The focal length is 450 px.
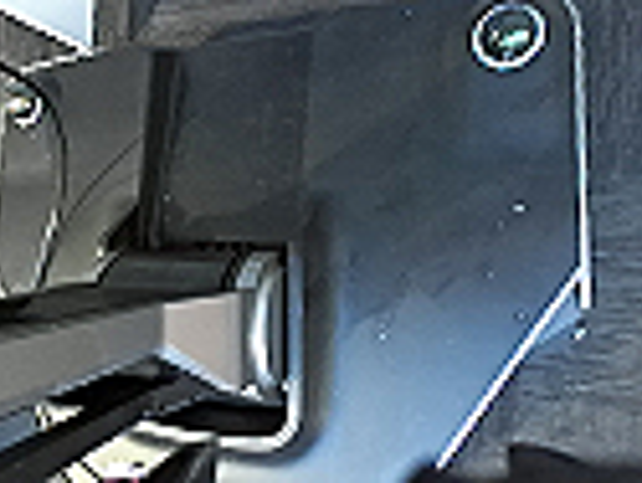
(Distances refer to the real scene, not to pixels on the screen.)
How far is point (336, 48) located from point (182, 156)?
0.694 ft

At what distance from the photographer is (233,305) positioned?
0.326 metres

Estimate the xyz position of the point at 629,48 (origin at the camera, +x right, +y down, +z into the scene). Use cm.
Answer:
(40.1, -25.2, 61.9)

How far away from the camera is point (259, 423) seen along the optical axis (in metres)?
0.429

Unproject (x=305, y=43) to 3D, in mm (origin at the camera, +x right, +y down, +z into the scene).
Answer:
(-18, -222, 506)

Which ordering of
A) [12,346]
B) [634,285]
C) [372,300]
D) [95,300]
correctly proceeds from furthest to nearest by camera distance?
[634,285], [372,300], [95,300], [12,346]

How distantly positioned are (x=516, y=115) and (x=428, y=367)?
0.746 feet

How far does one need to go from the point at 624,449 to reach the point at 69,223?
76.6 cm

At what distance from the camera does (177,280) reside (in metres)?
0.371

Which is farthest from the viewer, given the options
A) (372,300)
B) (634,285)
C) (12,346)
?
(634,285)

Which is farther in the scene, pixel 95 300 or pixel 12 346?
pixel 95 300

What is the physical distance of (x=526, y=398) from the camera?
655 millimetres

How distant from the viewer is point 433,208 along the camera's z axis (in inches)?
16.00

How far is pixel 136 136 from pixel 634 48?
64.2 centimetres

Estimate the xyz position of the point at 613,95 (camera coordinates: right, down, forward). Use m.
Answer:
(0.385, -0.193, 0.623)

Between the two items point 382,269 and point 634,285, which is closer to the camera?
point 382,269

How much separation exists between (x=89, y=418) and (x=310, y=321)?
222 millimetres

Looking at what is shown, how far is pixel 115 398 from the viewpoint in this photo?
25.6 centimetres

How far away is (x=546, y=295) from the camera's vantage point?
1.237 feet

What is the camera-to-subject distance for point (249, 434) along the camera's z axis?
0.414 m

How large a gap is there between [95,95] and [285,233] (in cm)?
29.5

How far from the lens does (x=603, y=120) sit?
62.7 centimetres

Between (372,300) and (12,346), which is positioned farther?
(372,300)
